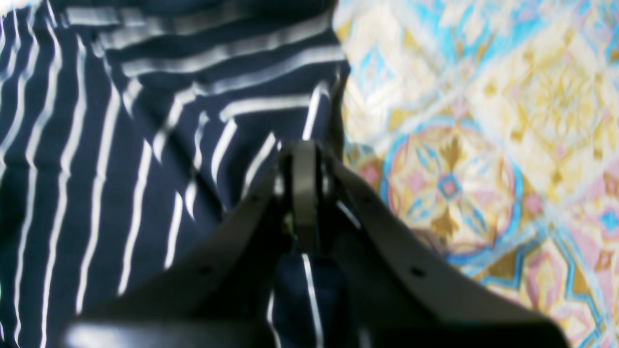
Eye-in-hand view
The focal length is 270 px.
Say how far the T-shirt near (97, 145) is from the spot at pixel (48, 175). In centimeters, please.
roughly 3.9 cm
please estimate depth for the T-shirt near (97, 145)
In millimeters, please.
Roughly 179 mm from the viewpoint.
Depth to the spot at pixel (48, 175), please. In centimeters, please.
It's 17.8 cm away.
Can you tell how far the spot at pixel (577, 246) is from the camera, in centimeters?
Maybe 15.8 cm.
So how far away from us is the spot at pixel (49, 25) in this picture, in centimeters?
Roughly 19.1 cm from the viewpoint.
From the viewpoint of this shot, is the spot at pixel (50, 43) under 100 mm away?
no
